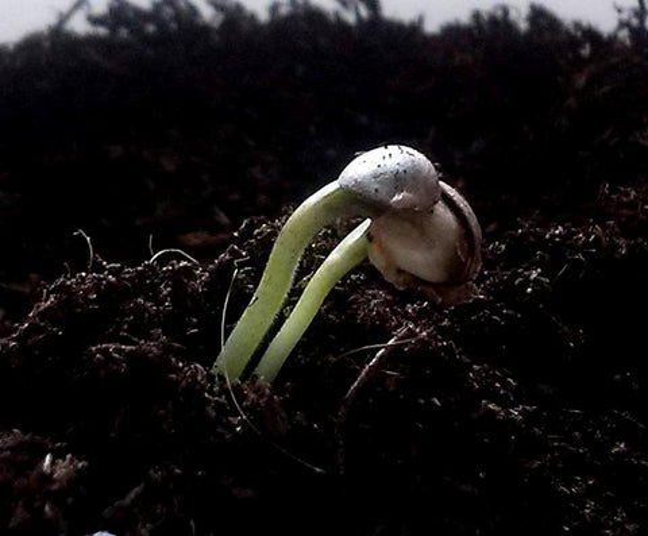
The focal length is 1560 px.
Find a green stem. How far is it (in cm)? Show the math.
Pixel: (281, 274)
Endpoints: (222, 373), (336, 181)
Size in pixels = sqrt((336 - 222)^2 + (373 - 181)^2) = 223 px
Physical size: about 2.5 cm
Depth = focal length * physical size / size in pixels = 1560 * 2.5 / 223 = 17.5 cm
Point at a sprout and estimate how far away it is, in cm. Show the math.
Pixel: (390, 240)
Endpoints: (218, 357), (452, 189)
Size in pixels = sqrt((452 - 218)^2 + (357 - 189)^2) = 288 px
Physical size: about 3.1 cm
Depth = focal length * physical size / size in pixels = 1560 * 3.1 / 288 = 16.8 cm
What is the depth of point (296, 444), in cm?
17.4
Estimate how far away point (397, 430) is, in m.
0.178
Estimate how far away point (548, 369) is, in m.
0.203
